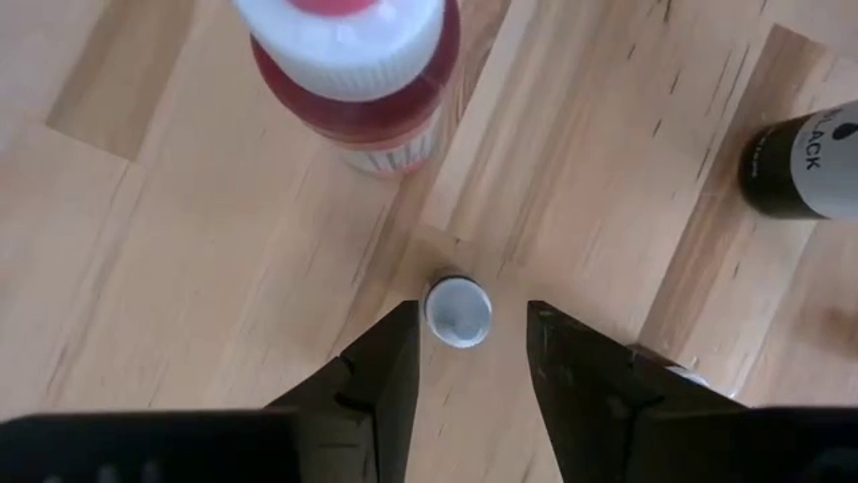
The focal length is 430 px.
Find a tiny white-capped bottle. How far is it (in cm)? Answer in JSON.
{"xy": [457, 311], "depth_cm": 11.4}
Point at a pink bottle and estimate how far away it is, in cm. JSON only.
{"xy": [357, 67], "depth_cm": 5.8}
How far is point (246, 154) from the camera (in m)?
0.142
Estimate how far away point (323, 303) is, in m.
0.145
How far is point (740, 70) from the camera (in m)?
0.150
